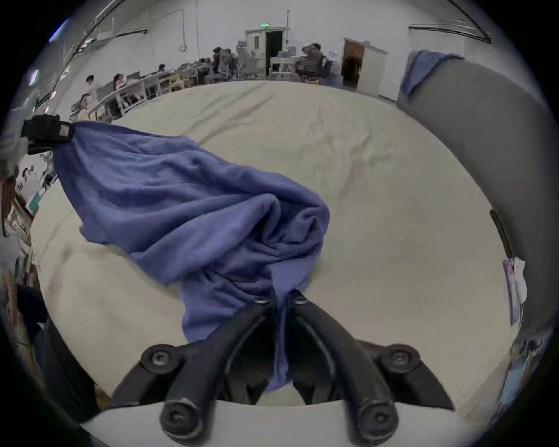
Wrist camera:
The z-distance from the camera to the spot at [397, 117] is 0.53 m.
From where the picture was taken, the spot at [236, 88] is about 0.62 m away.
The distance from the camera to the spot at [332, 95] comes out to 0.59 m.
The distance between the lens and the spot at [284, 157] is 0.23 m.
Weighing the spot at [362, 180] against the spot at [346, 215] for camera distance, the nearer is the spot at [346, 215].
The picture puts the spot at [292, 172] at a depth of 0.21 m.
